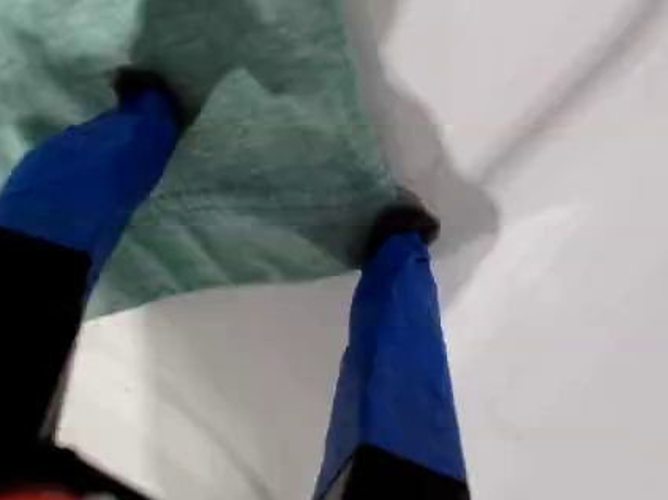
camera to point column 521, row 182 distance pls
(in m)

Depth: 0.170 m.

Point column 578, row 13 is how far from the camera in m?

Around 0.147 m.

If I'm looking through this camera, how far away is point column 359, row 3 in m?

It's 0.155 m away.

